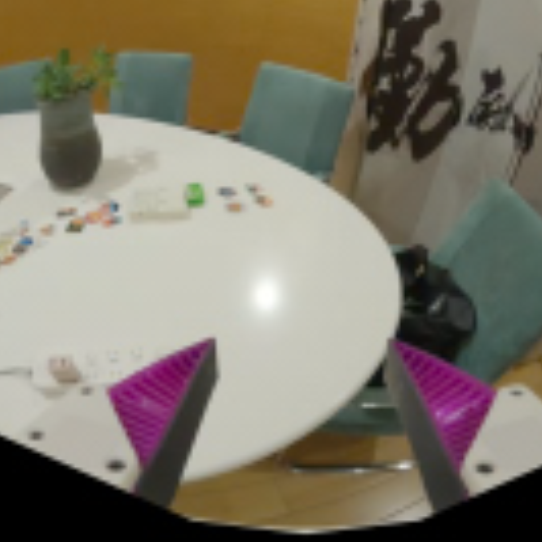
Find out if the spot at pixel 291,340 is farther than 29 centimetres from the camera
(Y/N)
Y

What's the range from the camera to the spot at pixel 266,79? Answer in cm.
143 centimetres

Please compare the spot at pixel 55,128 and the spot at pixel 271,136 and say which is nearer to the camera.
the spot at pixel 55,128

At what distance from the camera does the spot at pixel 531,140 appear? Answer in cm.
105 centimetres

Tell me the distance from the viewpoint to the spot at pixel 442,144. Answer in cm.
152 centimetres

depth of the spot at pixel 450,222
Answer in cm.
160 centimetres

